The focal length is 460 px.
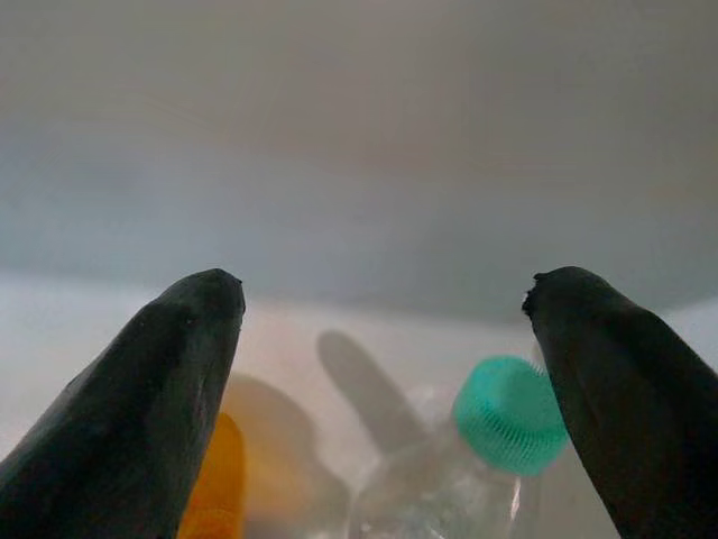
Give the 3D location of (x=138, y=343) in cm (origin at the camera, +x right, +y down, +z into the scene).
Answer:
(-3.2, 1.2, 6.7)

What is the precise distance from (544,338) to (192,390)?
0.223ft

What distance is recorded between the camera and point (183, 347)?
0.07 metres

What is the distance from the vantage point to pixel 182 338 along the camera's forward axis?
70 mm

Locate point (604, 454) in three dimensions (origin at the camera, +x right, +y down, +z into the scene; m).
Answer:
(0.040, 0.031, 0.073)

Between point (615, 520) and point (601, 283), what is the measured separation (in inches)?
1.59

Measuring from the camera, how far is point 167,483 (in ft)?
0.22

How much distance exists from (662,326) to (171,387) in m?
0.08

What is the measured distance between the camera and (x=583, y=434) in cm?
7.8

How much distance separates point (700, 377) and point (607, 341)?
1.3 centimetres

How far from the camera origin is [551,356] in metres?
0.09

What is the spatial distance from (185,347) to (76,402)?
1.6 cm

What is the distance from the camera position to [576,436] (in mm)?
81

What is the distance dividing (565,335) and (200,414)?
0.07 metres

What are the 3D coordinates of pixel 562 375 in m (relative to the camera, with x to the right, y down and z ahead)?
(0.039, 0.021, 0.085)

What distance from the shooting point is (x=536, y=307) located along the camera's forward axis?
95 mm

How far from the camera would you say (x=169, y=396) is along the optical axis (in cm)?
6.4

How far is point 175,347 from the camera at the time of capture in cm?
6.8
